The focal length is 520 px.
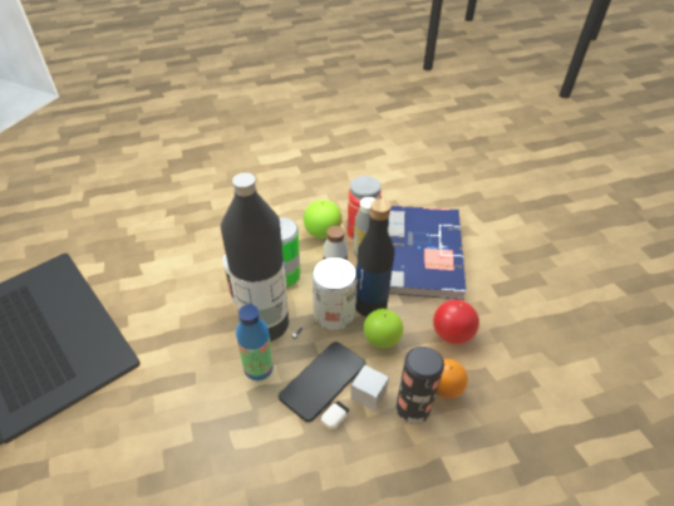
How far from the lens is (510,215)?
1.13 m

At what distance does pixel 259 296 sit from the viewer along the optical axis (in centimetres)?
80.1

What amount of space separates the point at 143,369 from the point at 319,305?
31.6cm

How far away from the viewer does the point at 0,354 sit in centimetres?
83.9

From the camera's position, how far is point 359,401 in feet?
2.62

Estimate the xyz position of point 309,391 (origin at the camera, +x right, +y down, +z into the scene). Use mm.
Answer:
(-43, 220, 809)

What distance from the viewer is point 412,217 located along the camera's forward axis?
108.9 centimetres

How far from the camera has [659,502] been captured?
711mm

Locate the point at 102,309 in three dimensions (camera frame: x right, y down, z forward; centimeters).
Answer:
(-43.1, 10.4, 91.6)

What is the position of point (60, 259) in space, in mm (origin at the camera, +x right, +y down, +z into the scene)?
(-558, 13, 1007)

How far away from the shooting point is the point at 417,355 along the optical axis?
2.335 ft

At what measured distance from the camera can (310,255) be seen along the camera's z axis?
103.9cm

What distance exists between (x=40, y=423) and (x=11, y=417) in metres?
0.05

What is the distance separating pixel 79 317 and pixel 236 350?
30.2cm

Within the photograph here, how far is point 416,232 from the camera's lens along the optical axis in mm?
1056
